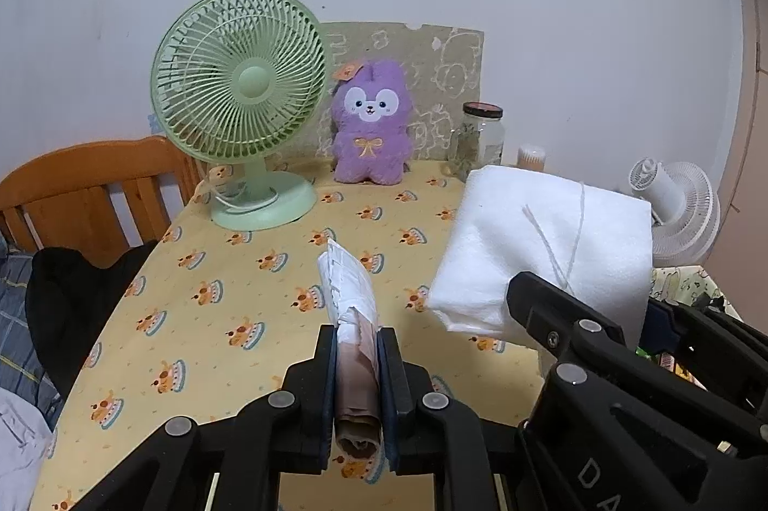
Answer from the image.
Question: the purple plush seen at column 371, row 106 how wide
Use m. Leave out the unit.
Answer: 0.122

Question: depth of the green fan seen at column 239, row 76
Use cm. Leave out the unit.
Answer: 30.2

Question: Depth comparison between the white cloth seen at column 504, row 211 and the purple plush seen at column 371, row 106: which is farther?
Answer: purple plush

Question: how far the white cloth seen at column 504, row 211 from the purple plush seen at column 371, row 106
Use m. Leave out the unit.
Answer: 0.452

